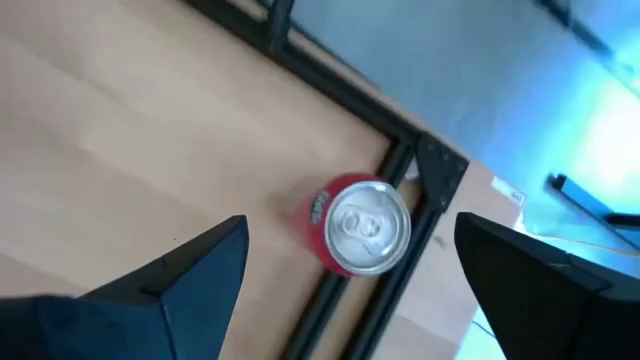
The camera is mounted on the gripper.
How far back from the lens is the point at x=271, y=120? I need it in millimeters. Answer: Approximately 298 mm
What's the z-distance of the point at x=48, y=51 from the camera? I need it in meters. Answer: Approximately 0.253 m
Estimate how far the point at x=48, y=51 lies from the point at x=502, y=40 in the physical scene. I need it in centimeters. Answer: Approximately 164.6 cm
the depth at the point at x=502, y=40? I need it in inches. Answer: Approximately 56.3 in
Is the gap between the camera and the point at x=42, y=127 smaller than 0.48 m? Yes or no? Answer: Yes
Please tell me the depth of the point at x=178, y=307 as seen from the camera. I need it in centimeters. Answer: Approximately 6.5 cm
